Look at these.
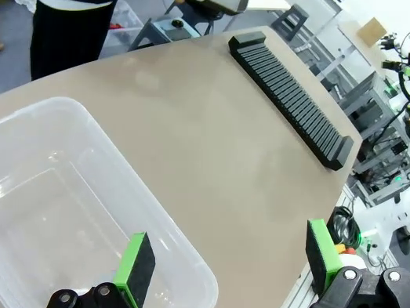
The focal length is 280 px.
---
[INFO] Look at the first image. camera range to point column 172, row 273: 36.6 cm
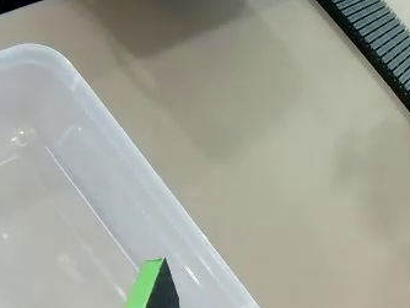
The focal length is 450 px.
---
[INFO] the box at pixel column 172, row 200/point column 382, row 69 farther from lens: Point column 382, row 69
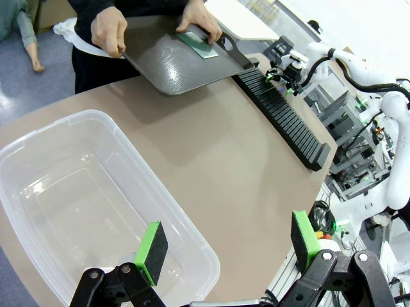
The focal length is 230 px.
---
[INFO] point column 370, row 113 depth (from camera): 203.5 cm
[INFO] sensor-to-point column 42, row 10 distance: 131.3 cm
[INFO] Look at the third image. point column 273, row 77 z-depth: 85.8 cm
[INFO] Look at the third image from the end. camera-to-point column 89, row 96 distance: 47.9 cm
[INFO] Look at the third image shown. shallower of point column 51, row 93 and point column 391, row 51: Point column 51, row 93
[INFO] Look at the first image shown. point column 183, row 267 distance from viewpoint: 34.2 cm
